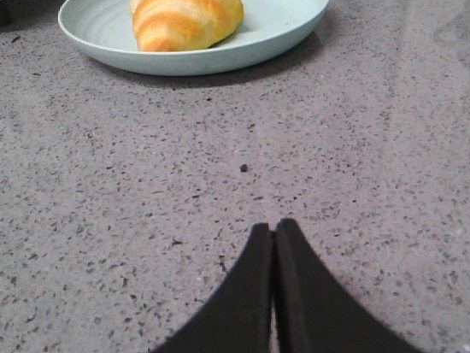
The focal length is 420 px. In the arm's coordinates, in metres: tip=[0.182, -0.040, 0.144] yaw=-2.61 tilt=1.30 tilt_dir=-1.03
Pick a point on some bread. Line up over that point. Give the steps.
Bread: at (186, 7)
Where the gripper would land: (287, 328)
Error right in the image ≈ -0.057 m
Error up in the image ≈ 0.209 m
Image right, in the arm's axes = (cos(yaw), sin(yaw)) = (cos(-2.61), sin(-2.61)) = (-0.862, -0.507)
Image up, in the arm's axes = (-sin(yaw), cos(yaw)) = (0.507, -0.862)
Move = error right × image right + error up × image up = -0.057 × (-0.862, -0.507) + 0.209 × (0.507, -0.862) = (0.155, -0.151) m
Goal = tip + move = (0.182, -0.040) + (0.155, -0.151) = (0.337, -0.191) m
Length of the move = √(0.155² + (-0.151)²) = 0.216 m
Already lined up (within 0.02 m)? 0.216 ≥ 0.02, so no
